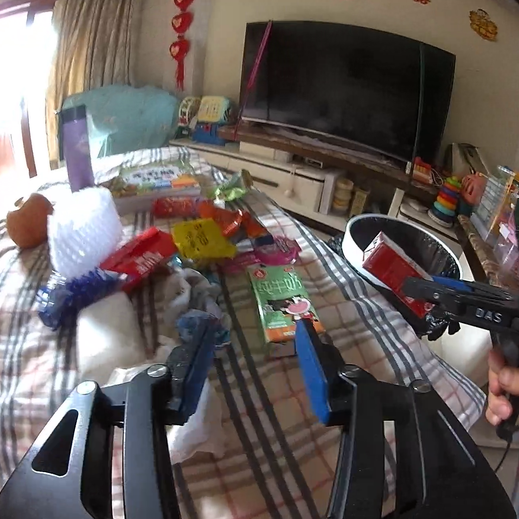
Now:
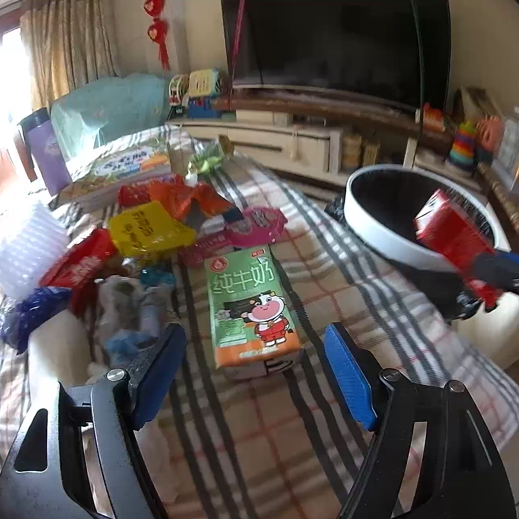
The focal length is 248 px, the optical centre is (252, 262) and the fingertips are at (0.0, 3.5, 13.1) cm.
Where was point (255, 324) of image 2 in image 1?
[291, 315]
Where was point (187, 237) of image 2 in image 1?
[231, 251]
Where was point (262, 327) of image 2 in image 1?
[296, 317]
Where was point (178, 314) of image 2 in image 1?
[221, 309]
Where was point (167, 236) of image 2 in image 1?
[218, 248]
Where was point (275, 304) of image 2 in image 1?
[304, 304]
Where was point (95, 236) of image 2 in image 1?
[154, 236]
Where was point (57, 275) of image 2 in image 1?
[120, 262]
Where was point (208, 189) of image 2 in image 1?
[250, 217]
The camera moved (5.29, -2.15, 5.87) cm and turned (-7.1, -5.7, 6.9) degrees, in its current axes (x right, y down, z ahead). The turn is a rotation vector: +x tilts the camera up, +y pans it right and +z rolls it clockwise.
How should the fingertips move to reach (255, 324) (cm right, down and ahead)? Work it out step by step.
Match in image 1: (291, 315)
Lens distortion: small
Corrected for the turn = (291, 315) rotated by (7.1, 5.7, -6.9) degrees = (320, 278)
Disparity in x = 320 - 255 = 65 px
Pixels from centre = 320 - 252 = 68 px
Depth = (focal length · move right - pixels from centre · move ahead) / disparity = (248 · 5.29 - 68 · 5.87) / 65 = (1311.92 - 399.16) / 65 = 912.76 / 65 = 14.0 cm
Right of the camera = (x - centre x) · depth / focal length = (255 - 252) · 14.0 / 248 = 0.2 cm
Down from the camera = (y - centre y) · depth / focal length = (324 - 262) · 14.0 / 248 = 3.5 cm
Offset = (right, down, depth) - fingertips = (0.2, 3.5, 14.0) - (0.0, 3.5, 13.1) = (0.2, 0.0, 0.9) cm
Would closing now pinch that exact spot? maybe
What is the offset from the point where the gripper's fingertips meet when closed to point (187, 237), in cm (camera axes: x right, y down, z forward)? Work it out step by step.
Match in image 1: (231, 251)
Lens distortion: small
Corrected for the turn = (231, 251) rotated by (7.1, 5.7, -6.9) degrees = (253, 221)
Disparity in x = 253 - 187 = 66 px
Pixels from centre = 253 - 252 = 1 px
Depth = (focal length · move right - pixels from centre · move ahead) / disparity = (248 · 5.29 - 1 · 5.87) / 66 = (1311.92 - 5.87) / 66 = 1306.05 / 66 = 19.8 cm
Right of the camera = (x - centre x) · depth / focal length = (187 - 252) · 19.8 / 248 = -5.2 cm
Down from the camera = (y - centre y) · depth / focal length = (237 - 262) · 19.8 / 248 = -2.0 cm
Offset = (right, down, depth) - fingertips = (-5.2, -2.0, 19.8) - (0.0, 3.5, 13.1) = (-5.2, -5.5, 6.7) cm
Would closing now pinch that exact spot? no
